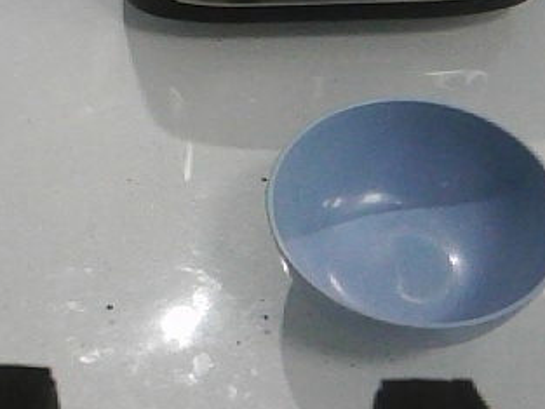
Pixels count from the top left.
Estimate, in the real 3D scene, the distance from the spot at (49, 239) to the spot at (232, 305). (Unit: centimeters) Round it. 11 cm
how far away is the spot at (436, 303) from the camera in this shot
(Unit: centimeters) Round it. 42 cm
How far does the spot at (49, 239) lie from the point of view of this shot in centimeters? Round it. 45 cm
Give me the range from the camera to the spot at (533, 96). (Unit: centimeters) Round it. 52 cm
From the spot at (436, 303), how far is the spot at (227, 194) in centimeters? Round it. 13 cm
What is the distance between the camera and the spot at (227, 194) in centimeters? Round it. 47 cm
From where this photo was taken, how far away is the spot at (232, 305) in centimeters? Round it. 43 cm
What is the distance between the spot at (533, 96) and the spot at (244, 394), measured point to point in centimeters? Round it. 26 cm
